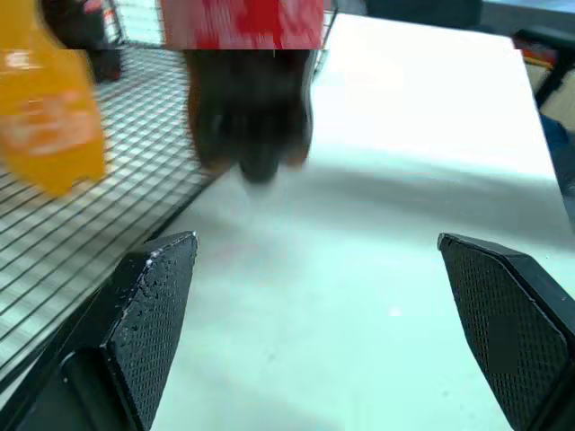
Q: For my depth test, please say which of the surface at (482, 353) and the surface at (209, 45) is the farther object.
A: the surface at (209, 45)
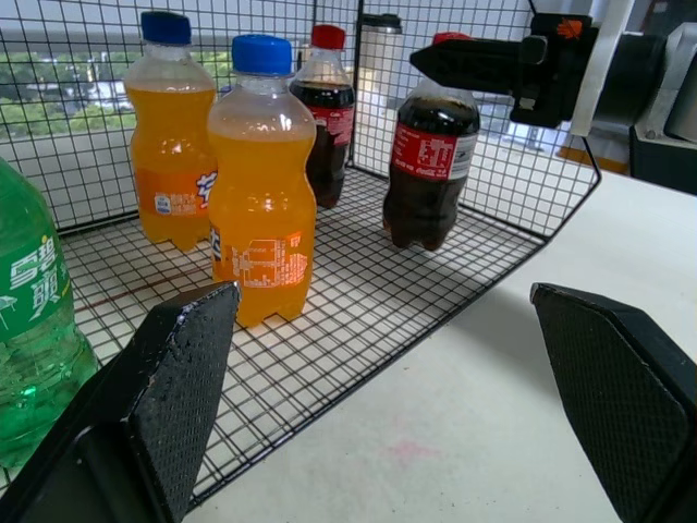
Q: For my depth test, please say which of the surface at (66, 328) and the surface at (28, 306) is the farther object.
A: the surface at (66, 328)
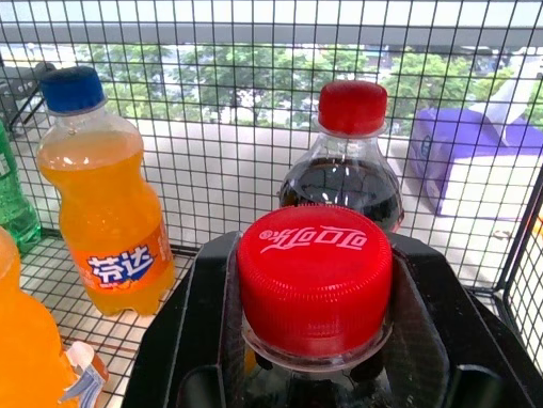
Q: For my depth test, please say which of the surface at (211, 289) and the surface at (128, 191) is the farther object.
A: the surface at (128, 191)
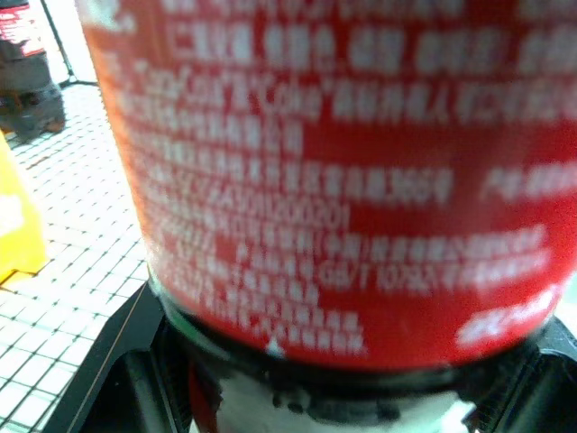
Q: For my depth test, please say which of the surface at (193, 117) and the surface at (147, 401) is the farther object.
A: the surface at (147, 401)
